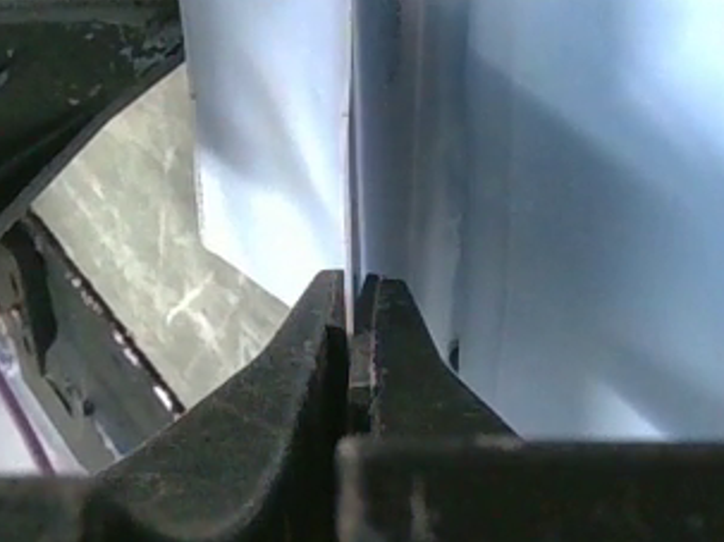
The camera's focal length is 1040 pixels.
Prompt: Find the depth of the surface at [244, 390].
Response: About 4.1 in

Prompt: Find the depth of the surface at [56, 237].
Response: About 15.0 in

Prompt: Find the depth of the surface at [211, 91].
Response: About 7.5 in

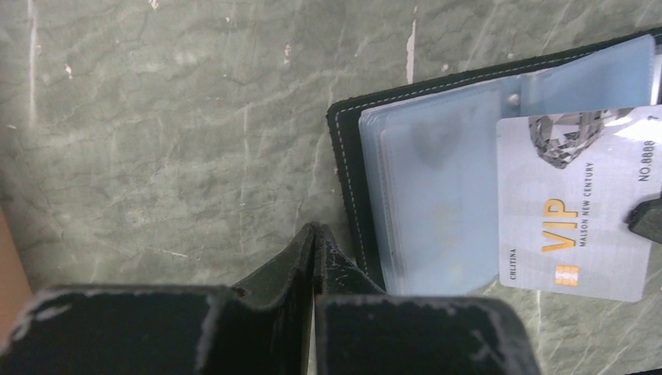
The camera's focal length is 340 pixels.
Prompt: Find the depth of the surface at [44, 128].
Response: About 4.8 in

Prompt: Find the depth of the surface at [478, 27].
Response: About 5.2 in

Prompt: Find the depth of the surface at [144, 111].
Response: About 4.9 in

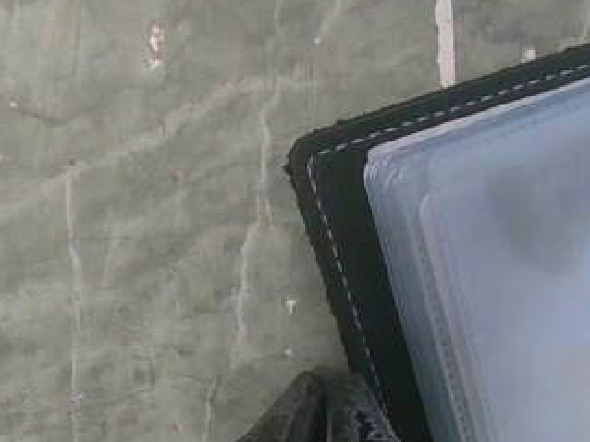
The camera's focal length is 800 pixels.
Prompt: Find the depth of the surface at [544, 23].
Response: About 5.5 in

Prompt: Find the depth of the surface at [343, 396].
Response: About 4.9 in

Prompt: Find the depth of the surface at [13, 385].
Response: About 5.7 in

